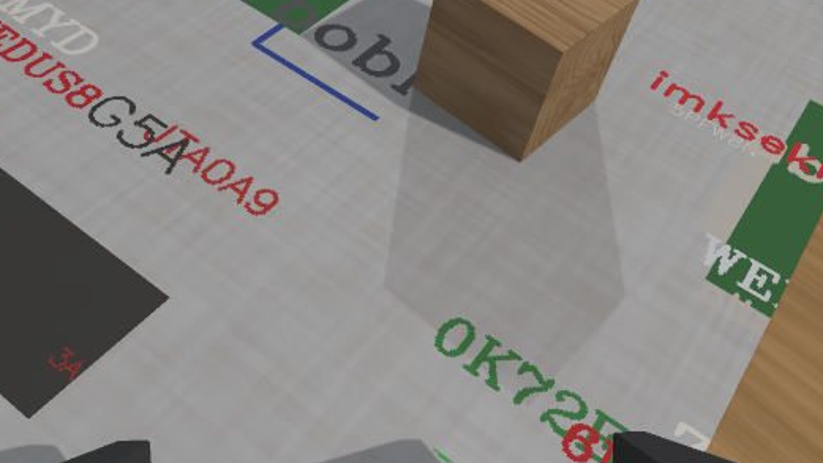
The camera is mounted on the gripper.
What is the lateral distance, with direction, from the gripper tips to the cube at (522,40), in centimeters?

3.8cm right

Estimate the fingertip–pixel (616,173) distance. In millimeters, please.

133mm

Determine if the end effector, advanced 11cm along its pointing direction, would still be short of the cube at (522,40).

no

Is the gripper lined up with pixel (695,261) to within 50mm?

no

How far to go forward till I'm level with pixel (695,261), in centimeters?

8.5cm

